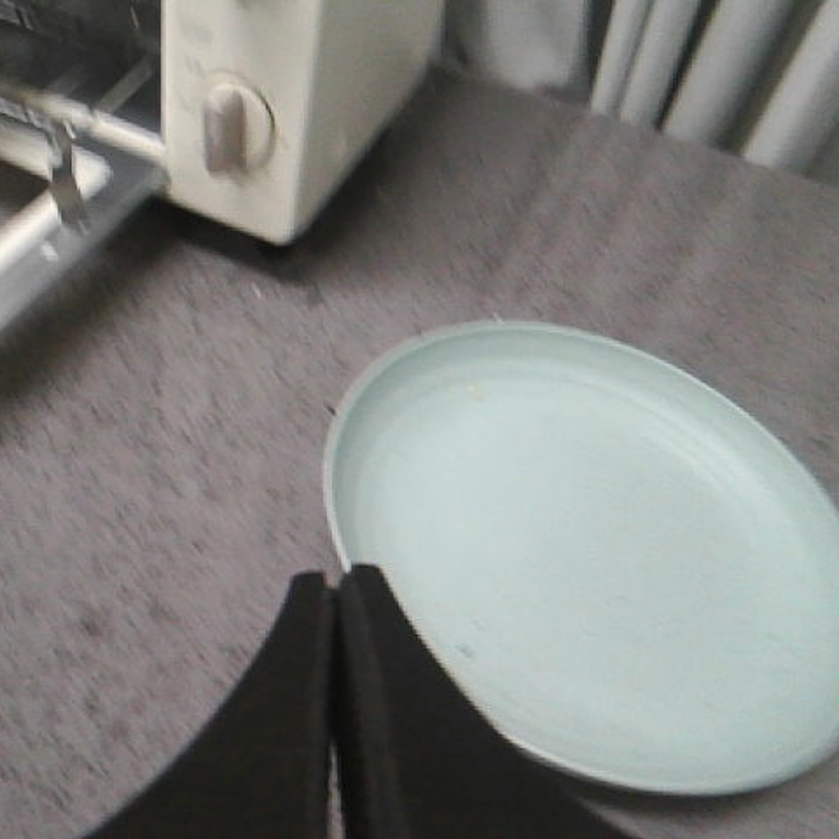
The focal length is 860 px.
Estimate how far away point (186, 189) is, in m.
0.40
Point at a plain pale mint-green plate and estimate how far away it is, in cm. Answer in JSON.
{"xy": [614, 558], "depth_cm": 33.8}
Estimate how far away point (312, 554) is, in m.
0.32
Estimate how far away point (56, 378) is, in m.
0.36
